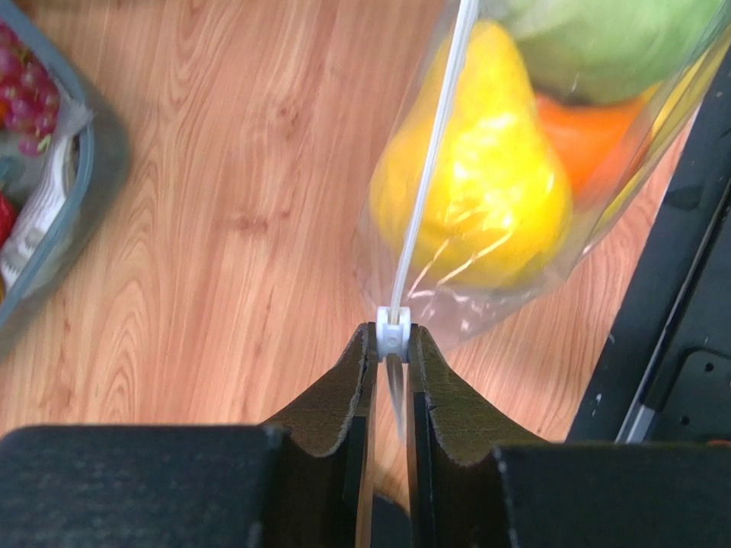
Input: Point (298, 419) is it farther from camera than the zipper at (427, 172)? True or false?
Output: False
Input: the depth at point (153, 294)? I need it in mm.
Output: 438 millimeters
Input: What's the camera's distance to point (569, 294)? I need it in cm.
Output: 34.0 centimeters
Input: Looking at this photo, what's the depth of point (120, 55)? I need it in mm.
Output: 419 millimeters
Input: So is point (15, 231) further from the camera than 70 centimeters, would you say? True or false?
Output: False
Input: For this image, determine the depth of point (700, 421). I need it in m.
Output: 0.317 meters
